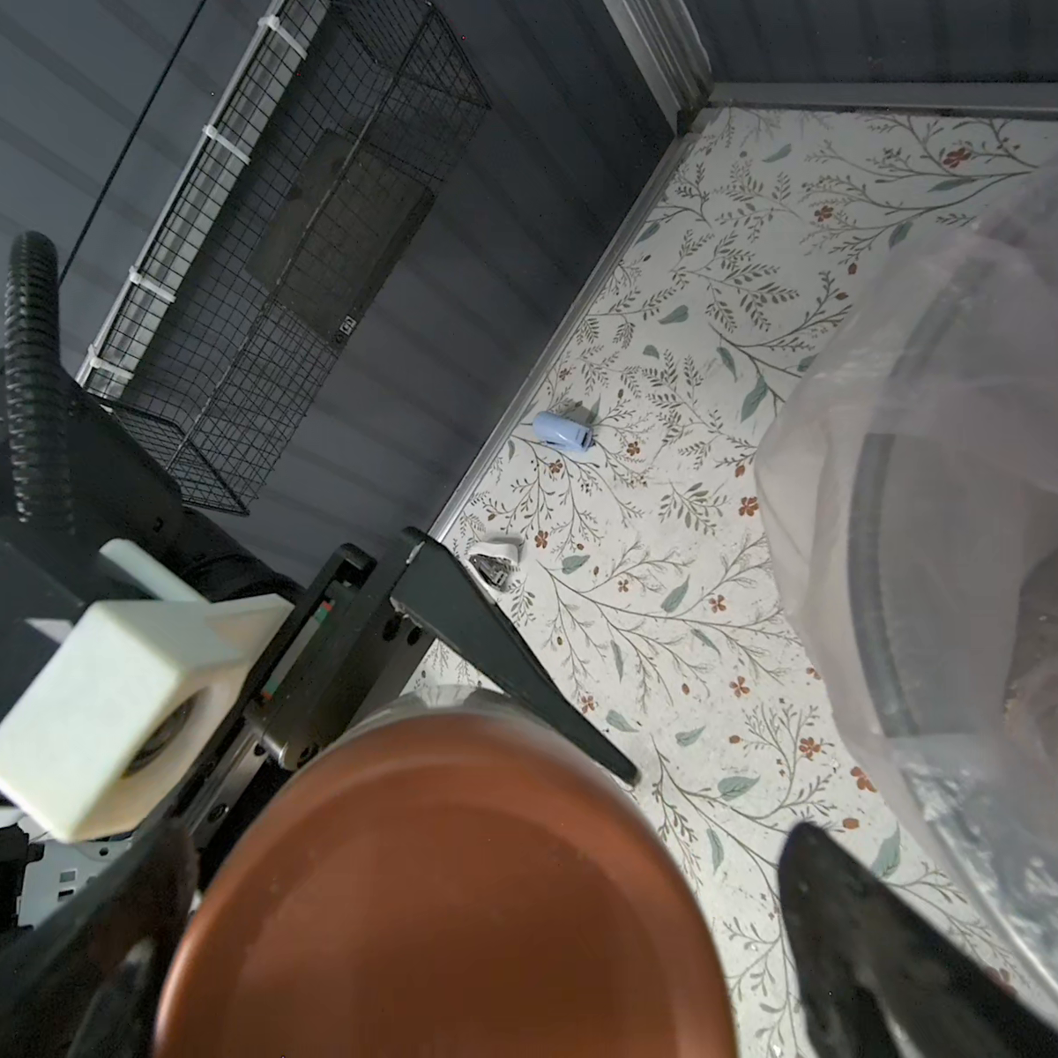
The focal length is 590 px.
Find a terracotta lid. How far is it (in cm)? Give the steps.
Location: (451, 901)
Opposite edges: (212, 885), (686, 885)
Size in pixels = 686 - 212 = 474 px
Actual size ≈ 6.3 cm
Distance from the camera = focal length × actual size / size in pixels = 590 × 6.3 / 474 = 7.8 cm
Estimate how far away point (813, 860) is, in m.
0.086
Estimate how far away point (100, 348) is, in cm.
50.1
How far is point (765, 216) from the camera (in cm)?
56.3
